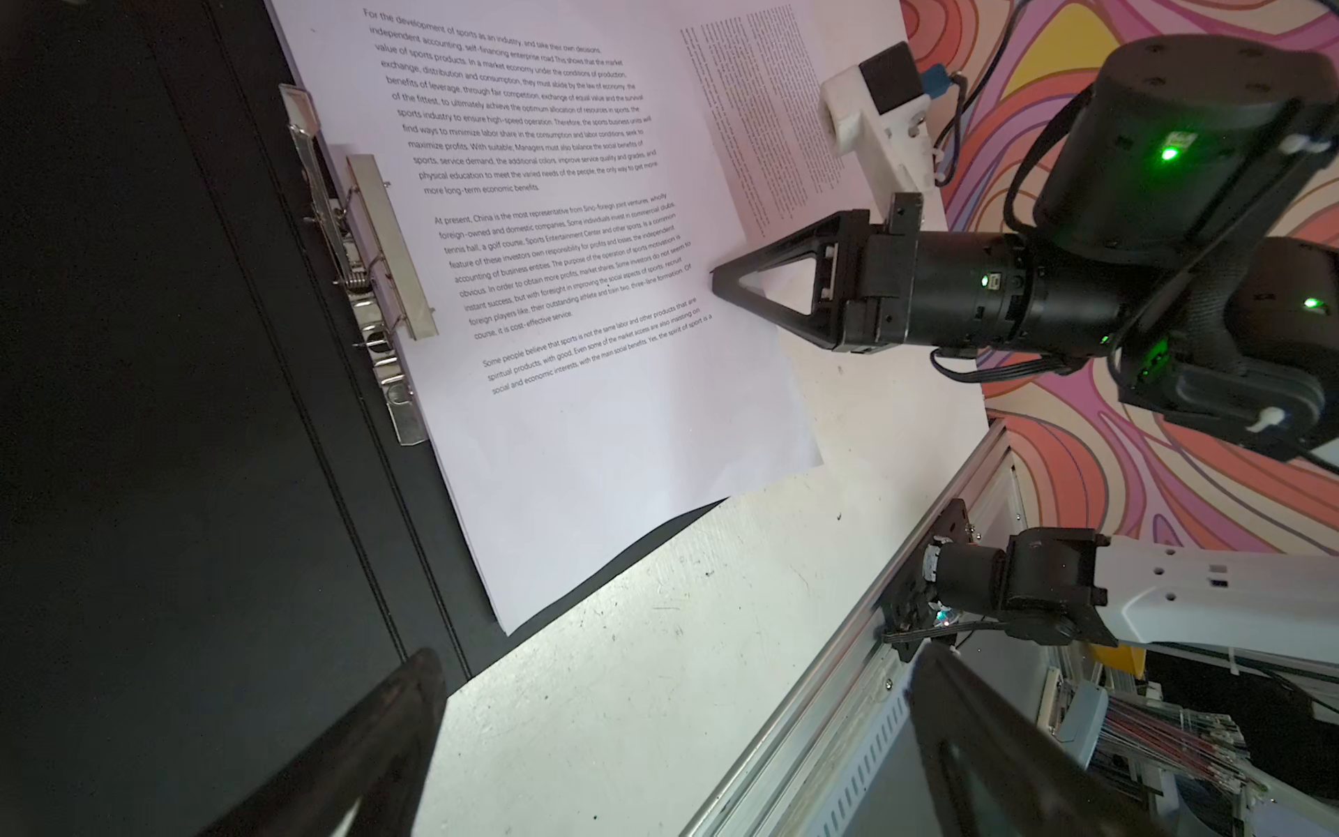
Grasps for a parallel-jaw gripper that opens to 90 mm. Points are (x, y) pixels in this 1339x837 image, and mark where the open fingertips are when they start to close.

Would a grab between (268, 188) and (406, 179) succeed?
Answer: Yes

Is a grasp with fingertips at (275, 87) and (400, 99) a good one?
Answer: No

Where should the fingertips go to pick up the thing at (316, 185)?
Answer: [[317, 229], [415, 219]]

